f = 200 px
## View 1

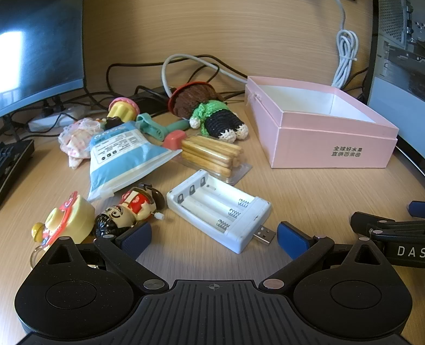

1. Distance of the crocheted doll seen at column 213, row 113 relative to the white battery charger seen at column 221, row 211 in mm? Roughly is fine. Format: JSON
{"value_mm": 145}
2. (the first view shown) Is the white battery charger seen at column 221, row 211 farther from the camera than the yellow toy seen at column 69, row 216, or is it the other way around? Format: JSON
{"value": "white battery charger"}
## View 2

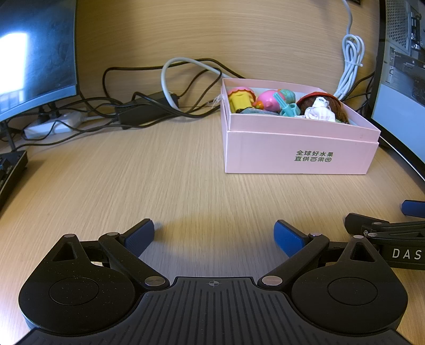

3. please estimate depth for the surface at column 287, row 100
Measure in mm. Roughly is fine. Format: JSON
{"value_mm": 275}
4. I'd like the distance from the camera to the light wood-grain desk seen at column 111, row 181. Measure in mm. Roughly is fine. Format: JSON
{"value_mm": 207}
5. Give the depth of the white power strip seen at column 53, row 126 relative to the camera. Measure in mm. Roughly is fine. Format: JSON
{"value_mm": 317}
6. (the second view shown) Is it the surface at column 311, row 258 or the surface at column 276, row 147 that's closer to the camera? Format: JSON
{"value": "surface at column 311, row 258"}
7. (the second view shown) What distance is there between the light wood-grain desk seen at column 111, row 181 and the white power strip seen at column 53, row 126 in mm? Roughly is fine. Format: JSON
{"value_mm": 281}
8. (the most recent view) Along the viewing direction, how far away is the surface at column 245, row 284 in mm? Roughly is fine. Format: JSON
{"value_mm": 61}
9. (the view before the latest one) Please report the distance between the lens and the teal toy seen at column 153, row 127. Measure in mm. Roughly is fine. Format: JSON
{"value_mm": 279}
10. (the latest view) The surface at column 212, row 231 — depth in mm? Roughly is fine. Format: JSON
{"value_mm": 157}
